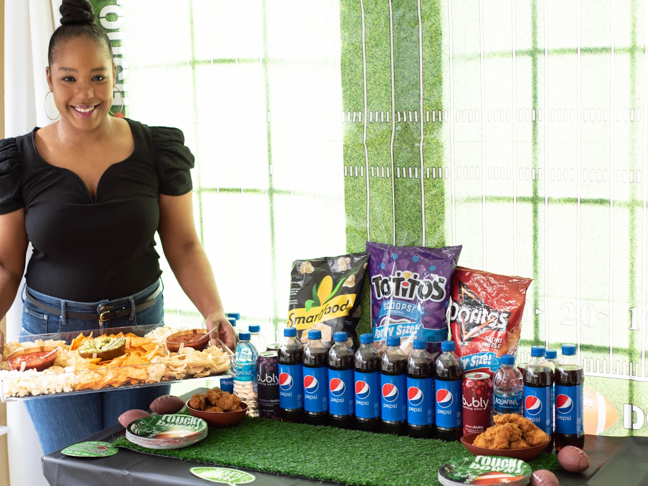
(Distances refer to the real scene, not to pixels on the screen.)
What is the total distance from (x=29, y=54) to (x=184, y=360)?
1.71m

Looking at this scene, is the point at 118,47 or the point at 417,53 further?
the point at 118,47

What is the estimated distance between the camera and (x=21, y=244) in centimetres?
196

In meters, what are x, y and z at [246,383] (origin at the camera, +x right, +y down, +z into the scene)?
(-0.20, 0.36, 1.82)

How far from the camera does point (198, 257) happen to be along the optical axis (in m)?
2.08

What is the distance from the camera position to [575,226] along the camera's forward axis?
2.01 m

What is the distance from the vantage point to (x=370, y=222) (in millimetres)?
2290

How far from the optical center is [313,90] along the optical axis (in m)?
2.36

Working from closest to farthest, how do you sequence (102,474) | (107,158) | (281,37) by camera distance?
(102,474) → (107,158) → (281,37)

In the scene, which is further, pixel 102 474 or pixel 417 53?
pixel 417 53

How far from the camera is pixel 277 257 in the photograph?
98.8 inches

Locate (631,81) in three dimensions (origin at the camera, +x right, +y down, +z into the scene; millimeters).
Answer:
(827, -435, 1895)

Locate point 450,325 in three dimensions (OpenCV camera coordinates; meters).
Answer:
(0.34, 0.22, 1.88)

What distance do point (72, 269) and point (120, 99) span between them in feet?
3.54

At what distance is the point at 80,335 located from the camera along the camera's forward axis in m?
1.77

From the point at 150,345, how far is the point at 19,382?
31 cm

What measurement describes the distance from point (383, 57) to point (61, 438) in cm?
145

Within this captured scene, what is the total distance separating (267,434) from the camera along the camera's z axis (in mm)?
1631

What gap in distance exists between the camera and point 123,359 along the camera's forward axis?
5.40 feet

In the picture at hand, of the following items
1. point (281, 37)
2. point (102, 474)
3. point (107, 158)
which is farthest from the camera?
point (281, 37)

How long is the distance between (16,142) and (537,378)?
4.90 ft

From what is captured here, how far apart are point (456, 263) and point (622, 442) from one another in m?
0.61
